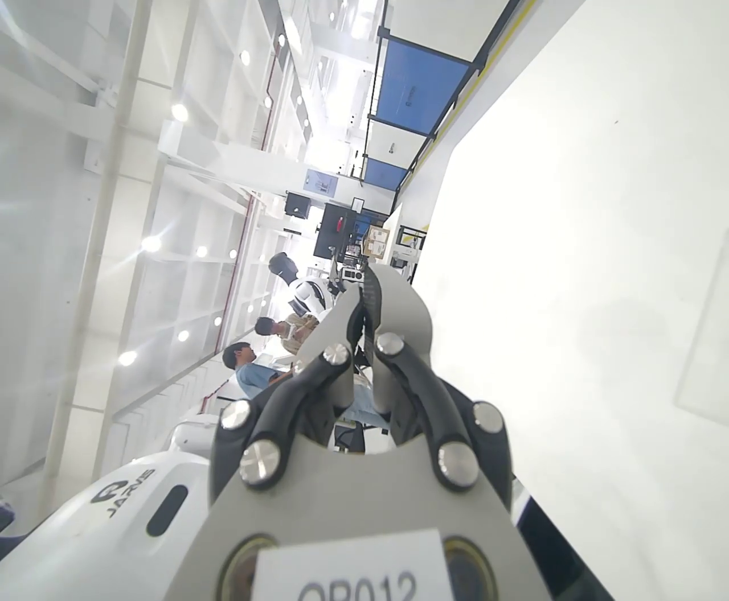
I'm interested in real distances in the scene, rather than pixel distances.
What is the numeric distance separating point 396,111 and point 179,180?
3538mm

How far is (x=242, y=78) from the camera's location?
464.2 centimetres

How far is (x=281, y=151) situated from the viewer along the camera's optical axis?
5.29 metres

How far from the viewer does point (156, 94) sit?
3.26 m

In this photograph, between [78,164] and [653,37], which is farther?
[78,164]

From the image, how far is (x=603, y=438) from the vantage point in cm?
18.7

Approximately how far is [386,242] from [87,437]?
4.72 m

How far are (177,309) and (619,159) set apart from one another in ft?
18.59

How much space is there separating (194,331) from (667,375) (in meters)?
6.21

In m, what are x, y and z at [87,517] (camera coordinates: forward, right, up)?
(0.288, -0.329, -0.269)

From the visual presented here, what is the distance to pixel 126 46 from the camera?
311.2 cm

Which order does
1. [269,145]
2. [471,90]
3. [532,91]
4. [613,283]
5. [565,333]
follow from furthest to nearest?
[269,145], [471,90], [532,91], [565,333], [613,283]

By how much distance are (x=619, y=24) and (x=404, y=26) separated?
2.96 m

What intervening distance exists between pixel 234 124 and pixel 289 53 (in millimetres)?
1741

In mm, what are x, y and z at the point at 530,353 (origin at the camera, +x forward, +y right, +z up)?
(278, 174, -73)

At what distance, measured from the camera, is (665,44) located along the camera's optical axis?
220 millimetres

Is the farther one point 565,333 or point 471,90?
point 471,90

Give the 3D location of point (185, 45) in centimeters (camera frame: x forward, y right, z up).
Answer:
(326.0, -238.2, 309.4)

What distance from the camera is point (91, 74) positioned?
2.94m

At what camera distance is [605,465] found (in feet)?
0.59

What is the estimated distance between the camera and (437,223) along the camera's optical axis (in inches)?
28.50

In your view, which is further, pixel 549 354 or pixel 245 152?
pixel 245 152

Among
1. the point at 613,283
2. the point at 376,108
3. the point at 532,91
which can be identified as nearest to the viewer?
the point at 613,283
